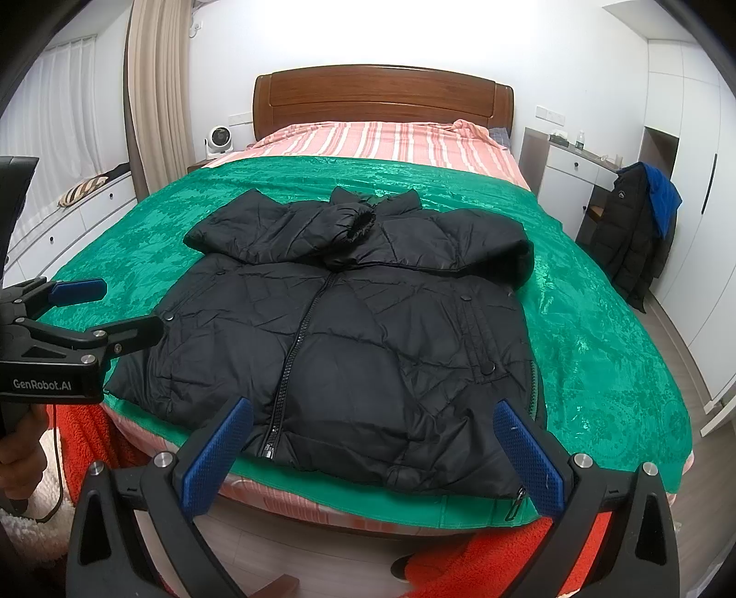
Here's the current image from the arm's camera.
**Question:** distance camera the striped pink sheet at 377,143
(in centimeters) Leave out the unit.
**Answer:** 132

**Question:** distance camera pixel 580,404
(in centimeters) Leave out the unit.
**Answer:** 29

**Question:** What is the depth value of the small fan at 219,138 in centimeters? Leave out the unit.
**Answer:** 159

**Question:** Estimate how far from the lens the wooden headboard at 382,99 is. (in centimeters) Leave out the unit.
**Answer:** 143

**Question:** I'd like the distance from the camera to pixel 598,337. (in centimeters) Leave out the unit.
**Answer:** 36

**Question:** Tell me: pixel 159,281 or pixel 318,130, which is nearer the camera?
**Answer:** pixel 159,281

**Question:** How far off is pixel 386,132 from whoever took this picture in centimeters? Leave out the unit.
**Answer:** 138

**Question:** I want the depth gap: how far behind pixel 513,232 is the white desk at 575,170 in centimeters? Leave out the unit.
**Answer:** 86

